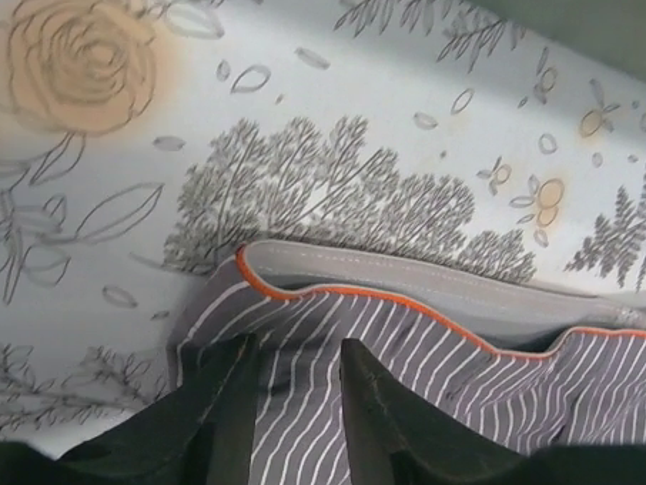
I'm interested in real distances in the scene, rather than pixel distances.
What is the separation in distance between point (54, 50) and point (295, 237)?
0.068m

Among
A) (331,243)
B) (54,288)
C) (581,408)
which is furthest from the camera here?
(581,408)

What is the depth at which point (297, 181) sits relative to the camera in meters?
0.137

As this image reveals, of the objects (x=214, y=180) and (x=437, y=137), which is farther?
(x=437, y=137)

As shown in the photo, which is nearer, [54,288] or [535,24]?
[54,288]

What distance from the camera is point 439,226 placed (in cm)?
16.5

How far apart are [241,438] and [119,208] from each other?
0.055 m

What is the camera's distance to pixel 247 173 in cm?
13.0

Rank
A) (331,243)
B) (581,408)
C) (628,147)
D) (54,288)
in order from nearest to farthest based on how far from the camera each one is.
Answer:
1. (54,288)
2. (331,243)
3. (628,147)
4. (581,408)

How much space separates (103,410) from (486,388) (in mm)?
136

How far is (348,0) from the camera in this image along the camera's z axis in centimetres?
12.6

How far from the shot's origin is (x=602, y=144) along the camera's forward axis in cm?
18.5

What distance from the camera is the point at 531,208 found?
18.1cm

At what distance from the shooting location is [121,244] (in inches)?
4.81

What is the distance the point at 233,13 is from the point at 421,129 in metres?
0.057

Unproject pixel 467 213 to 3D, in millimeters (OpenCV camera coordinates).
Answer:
(43, -8, 168)

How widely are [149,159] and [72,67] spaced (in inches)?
0.89

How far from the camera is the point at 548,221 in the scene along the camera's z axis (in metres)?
0.188

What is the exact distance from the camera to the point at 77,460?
6.6cm

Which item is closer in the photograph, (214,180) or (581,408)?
(214,180)

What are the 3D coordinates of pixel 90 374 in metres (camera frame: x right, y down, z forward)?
(-0.056, 0.032, 0.131)

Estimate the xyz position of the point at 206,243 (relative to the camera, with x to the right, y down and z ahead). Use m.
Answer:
(-0.028, 0.000, 0.132)

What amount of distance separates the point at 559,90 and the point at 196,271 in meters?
0.116
